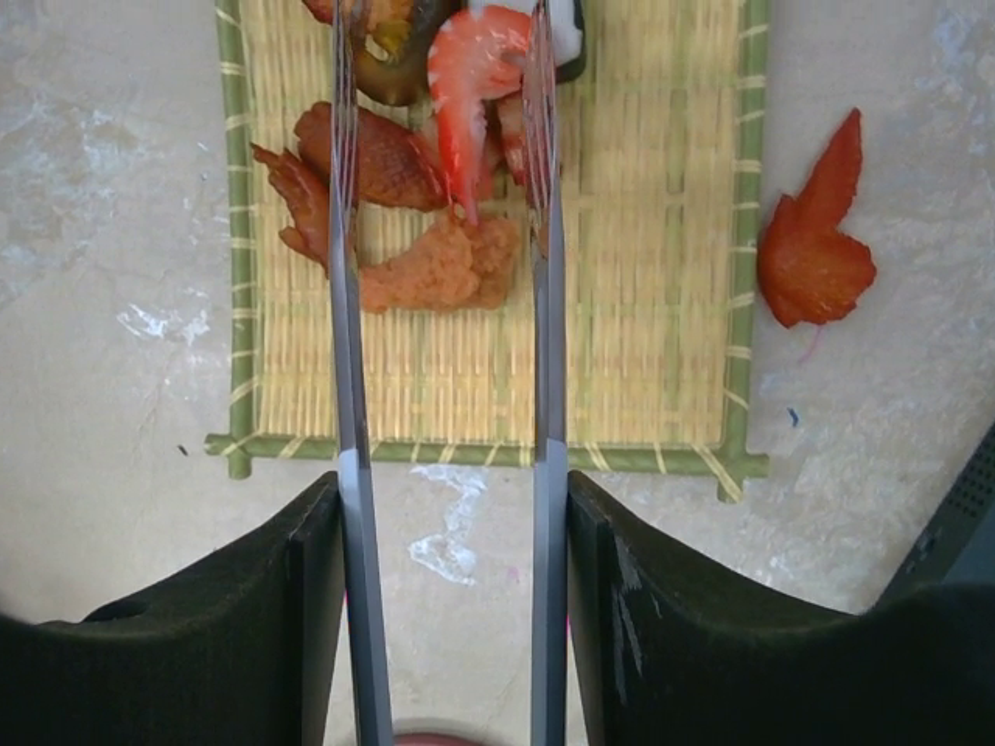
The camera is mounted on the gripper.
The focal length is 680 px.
Laterally, the shrimp seen at <481, 45> lies away from the gripper tips by 0.9cm right.
The shrimp seen at <481, 45> sits 23.7cm from the camera.
